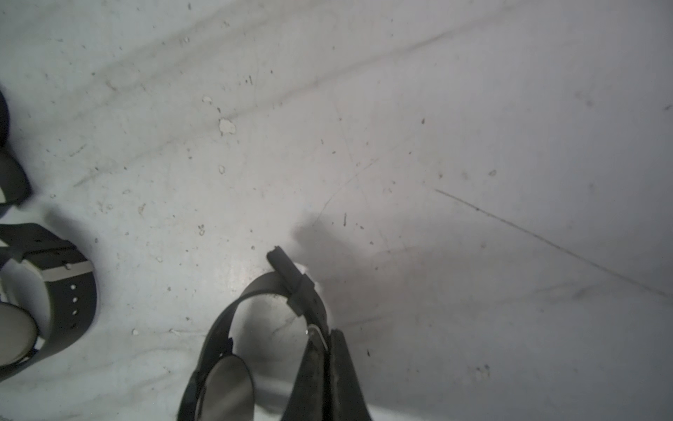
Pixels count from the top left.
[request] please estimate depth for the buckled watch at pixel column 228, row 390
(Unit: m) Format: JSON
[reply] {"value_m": 0.105}
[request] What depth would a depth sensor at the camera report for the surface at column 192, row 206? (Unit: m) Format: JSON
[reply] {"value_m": 0.115}
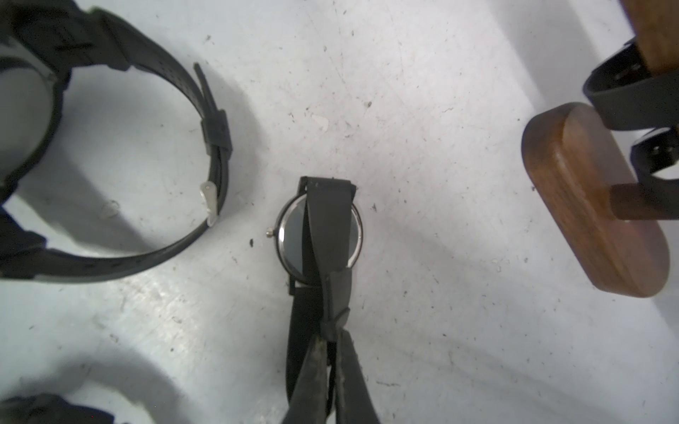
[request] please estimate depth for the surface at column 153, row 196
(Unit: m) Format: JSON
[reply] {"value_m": 0.091}
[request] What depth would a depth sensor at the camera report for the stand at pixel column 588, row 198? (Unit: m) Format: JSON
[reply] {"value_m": 0.137}
